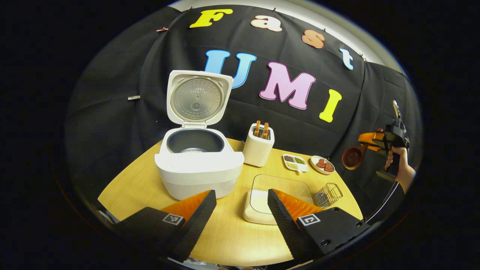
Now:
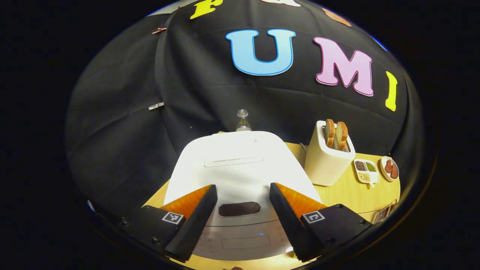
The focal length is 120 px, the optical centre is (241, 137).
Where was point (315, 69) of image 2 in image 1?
[260, 87]
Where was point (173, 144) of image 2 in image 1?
[139, 134]
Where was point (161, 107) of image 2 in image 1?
[137, 99]
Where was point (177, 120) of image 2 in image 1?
[148, 113]
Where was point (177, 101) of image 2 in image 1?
[151, 97]
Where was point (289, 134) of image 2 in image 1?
[233, 135]
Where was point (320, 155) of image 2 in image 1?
[249, 142]
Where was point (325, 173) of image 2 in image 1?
[254, 156]
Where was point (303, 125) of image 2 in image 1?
[243, 127]
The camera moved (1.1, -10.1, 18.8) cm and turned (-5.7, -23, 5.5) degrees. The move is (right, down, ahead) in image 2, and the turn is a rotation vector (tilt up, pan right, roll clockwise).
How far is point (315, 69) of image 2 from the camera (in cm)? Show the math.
In image 1: (260, 87)
Lens distortion: too large to triangulate
Depth by eye ~ 36.2 cm
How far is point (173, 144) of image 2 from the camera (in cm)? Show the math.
In image 1: (139, 134)
Lens distortion: too large to triangulate
Depth by eye ~ 76.0 cm
